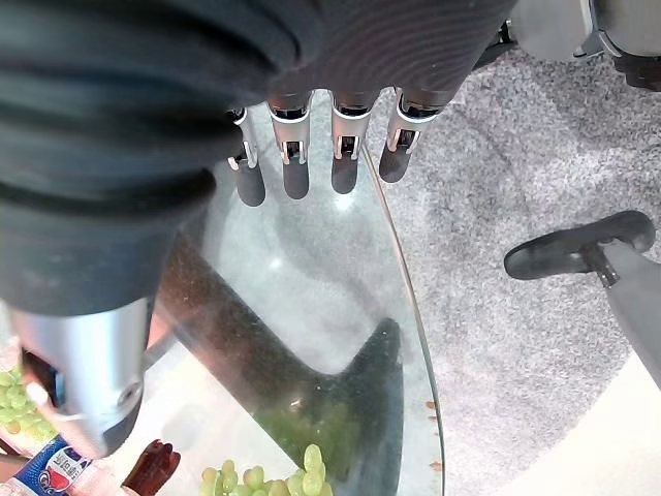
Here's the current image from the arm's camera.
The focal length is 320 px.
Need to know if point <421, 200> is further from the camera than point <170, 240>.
Yes.
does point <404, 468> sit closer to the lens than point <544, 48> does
No.
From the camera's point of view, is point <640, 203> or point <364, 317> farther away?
Point <640, 203>.
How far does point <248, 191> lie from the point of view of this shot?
16.0 cm.
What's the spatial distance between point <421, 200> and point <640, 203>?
30.9 cm.
